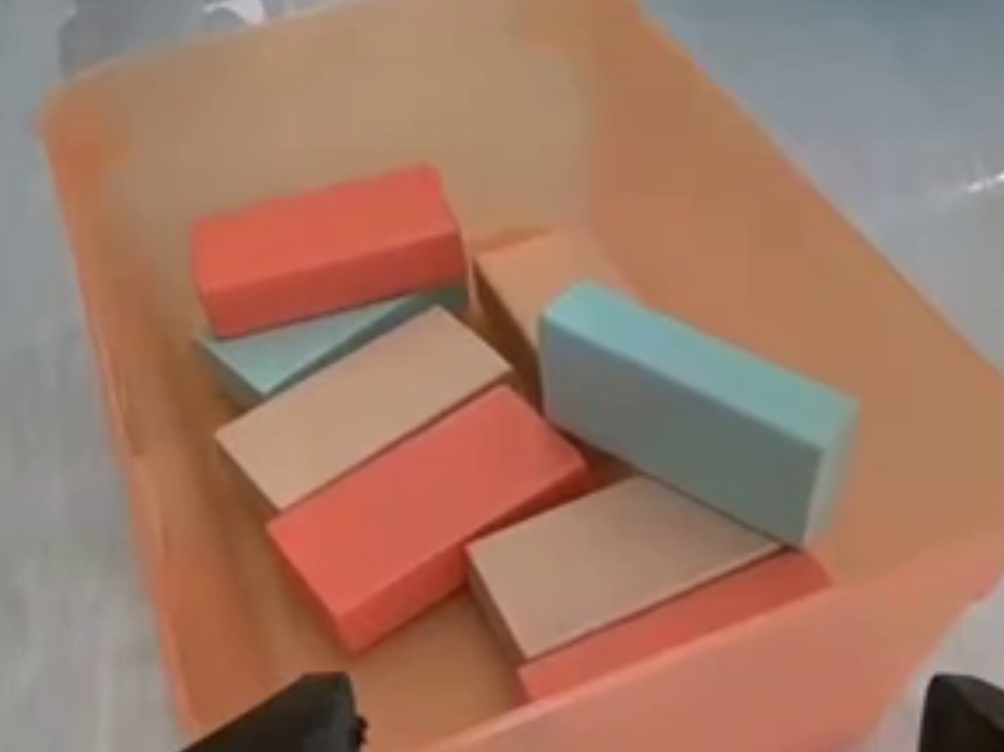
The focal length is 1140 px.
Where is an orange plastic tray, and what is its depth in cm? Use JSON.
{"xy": [498, 71], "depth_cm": 26.8}
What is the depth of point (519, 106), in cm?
27.3
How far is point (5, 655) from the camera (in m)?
0.232
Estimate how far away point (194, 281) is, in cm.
26.3
